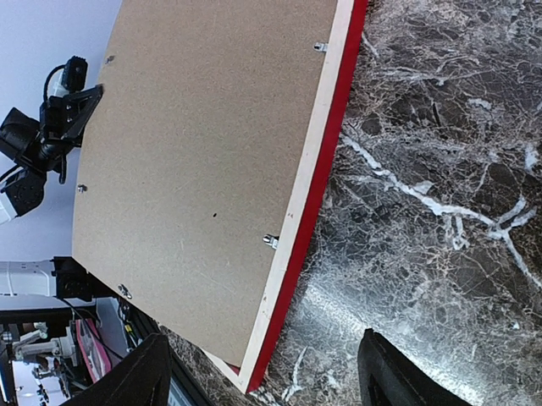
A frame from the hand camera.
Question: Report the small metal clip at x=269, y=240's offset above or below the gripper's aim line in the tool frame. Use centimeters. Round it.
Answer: Down by 4 cm.

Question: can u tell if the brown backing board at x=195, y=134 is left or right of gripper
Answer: Left.

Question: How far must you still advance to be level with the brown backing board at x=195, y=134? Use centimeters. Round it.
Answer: Approximately 20 cm.

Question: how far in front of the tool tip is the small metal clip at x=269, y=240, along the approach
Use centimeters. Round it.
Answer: Approximately 14 cm.

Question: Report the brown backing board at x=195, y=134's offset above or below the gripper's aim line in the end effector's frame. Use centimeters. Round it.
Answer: Up by 3 cm.

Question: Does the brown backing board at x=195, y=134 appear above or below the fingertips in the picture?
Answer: Above.

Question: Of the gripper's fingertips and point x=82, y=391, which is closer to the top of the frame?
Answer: The gripper's fingertips.

